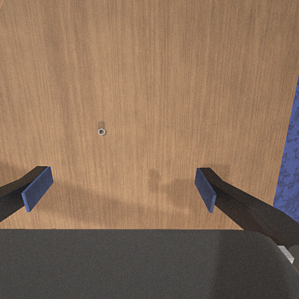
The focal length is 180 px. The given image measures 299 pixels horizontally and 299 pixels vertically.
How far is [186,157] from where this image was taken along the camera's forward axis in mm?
435

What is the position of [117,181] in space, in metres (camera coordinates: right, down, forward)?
(-0.072, 0.070, 0.388)

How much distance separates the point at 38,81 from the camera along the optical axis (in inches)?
11.59

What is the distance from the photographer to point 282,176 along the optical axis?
1556mm

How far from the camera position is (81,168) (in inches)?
13.98

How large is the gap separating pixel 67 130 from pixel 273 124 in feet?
1.72

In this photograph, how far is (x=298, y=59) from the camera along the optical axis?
475 mm

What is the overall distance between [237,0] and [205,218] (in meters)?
0.52

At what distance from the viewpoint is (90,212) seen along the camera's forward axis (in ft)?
1.26

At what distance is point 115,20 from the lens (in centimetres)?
31.2

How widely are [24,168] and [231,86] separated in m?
0.47

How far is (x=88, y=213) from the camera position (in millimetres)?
385

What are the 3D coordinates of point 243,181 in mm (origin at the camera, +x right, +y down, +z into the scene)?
(267, 91, 520)

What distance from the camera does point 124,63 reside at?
33.4 centimetres

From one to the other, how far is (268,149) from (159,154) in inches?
13.15

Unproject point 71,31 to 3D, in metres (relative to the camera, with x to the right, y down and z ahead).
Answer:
(-0.131, -0.198, 0.294)
